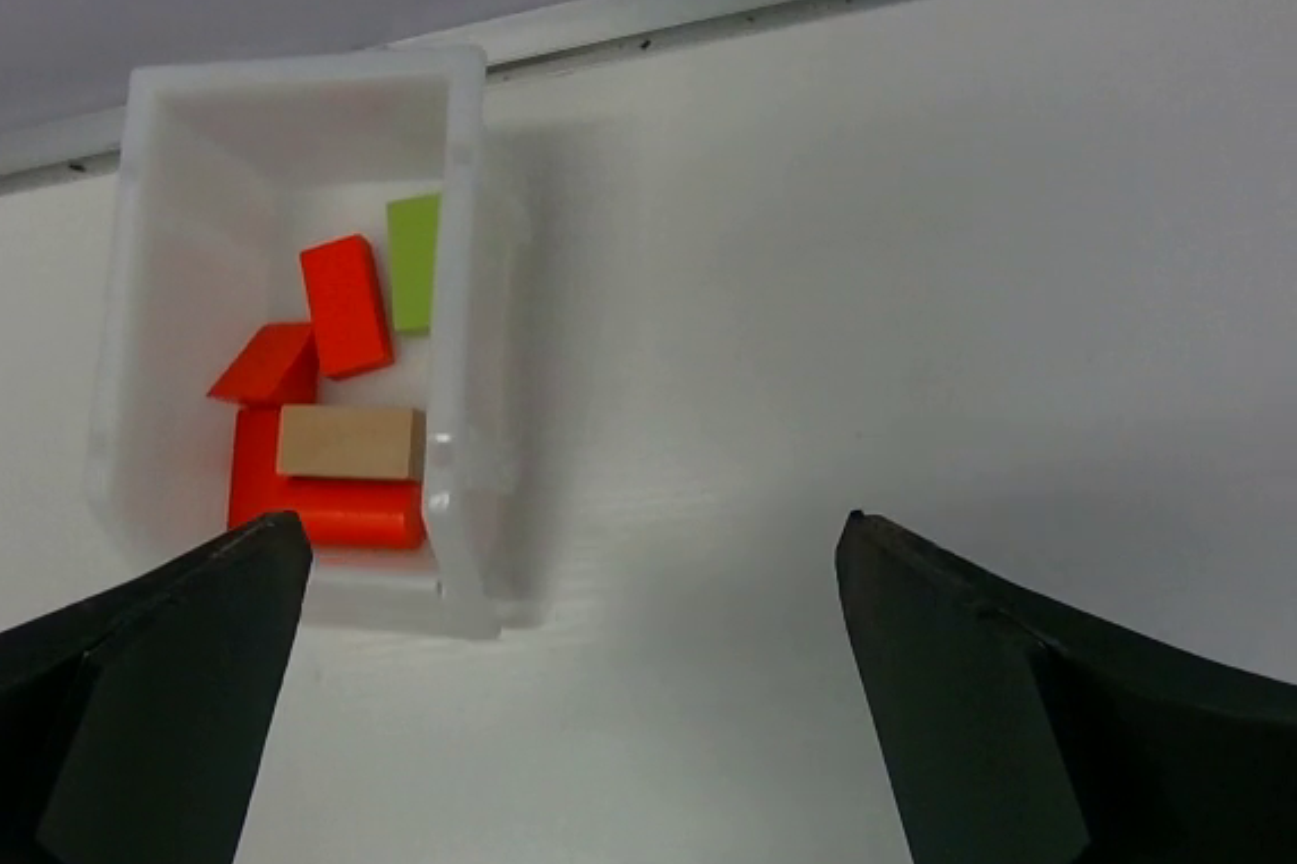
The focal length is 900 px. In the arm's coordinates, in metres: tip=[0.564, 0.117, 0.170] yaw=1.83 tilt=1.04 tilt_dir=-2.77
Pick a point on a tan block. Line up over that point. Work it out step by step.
Tan block: pixel (329, 441)
Going straight down, the gripper lands at: (664, 552)
Gap right in the image ≈ -0.111 m
Gap up in the image ≈ 0.038 m
Image right, in the arm's axes = (cos(yaw), sin(yaw)) = (cos(1.83), sin(1.83)) = (-0.256, 0.967)
Image up, in the arm's axes = (-sin(yaw), cos(yaw)) = (-0.967, -0.256)
Move = gap right * image right + gap up * image up = -0.111 * (-0.256, 0.967) + 0.038 * (-0.967, -0.256) = (-0.008, -0.117) m
Target = tip + move = (0.564, 0.117) + (-0.008, -0.117) = (0.556, 0.000) m
Length of the move = sqrt((-0.008)^2 + (-0.117)^2) = 0.117 m
Already lined up (within 0.02 m)? 0.117 >= 0.02, so no
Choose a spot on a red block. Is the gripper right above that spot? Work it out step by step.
Red block: pixel (338, 270)
Going straight down, the gripper lands at: (664, 552)
Gap right in the image ≈ -0.115 m
Gap up in the image ≈ 0.103 m
Image right, in the arm's axes = (cos(yaw), sin(yaw)) = (cos(1.83), sin(1.83)) = (-0.256, 0.967)
Image up, in the arm's axes = (-sin(yaw), cos(yaw)) = (-0.967, -0.256)
Move = gap right * image right + gap up * image up = -0.115 * (-0.256, 0.967) + 0.103 * (-0.967, -0.256) = (-0.070, -0.138) m
Target = tip + move = (0.564, 0.117) + (-0.070, -0.138) = (0.494, -0.021) m
Length of the move = sqrt((-0.070)^2 + (-0.138)^2) = 0.155 m
Lined up (within 0.02 m)? 0.155 >= 0.02, so no
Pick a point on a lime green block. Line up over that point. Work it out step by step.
Lime green block: pixel (409, 218)
Going straight down, the gripper lands at: (664, 552)
Gap right in the image ≈ -0.088 m
Gap up in the image ≈ 0.121 m
Image right, in the arm's axes = (cos(yaw), sin(yaw)) = (cos(1.83), sin(1.83)) = (-0.256, 0.967)
Image up, in the arm's axes = (-sin(yaw), cos(yaw)) = (-0.967, -0.256)
Move = gap right * image right + gap up * image up = -0.088 * (-0.256, 0.967) + 0.121 * (-0.967, -0.256) = (-0.094, -0.116) m
Target = tip + move = (0.564, 0.117) + (-0.094, -0.116) = (0.470, 0.001) m
Length of the move = sqrt((-0.094)^2 + (-0.116)^2) = 0.149 m
Already lined up (within 0.02 m)? 0.149 >= 0.02, so no
